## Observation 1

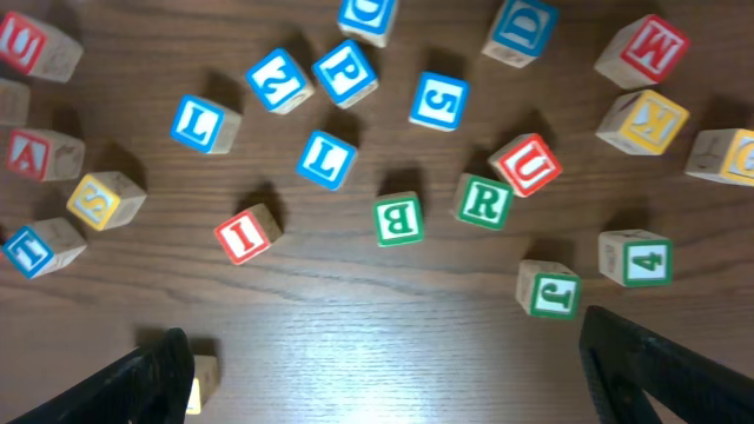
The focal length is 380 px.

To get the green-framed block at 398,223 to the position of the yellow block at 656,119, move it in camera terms 6.1 inches right, 2.5 inches up and 0.8 inches back.
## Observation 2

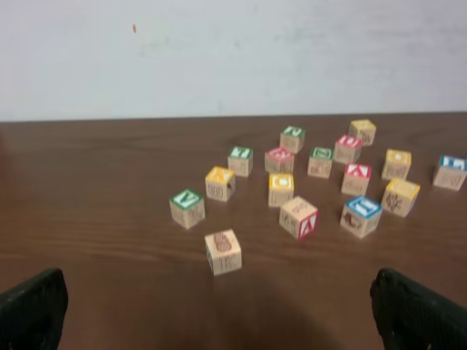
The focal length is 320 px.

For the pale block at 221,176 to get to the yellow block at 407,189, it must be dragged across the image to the right.
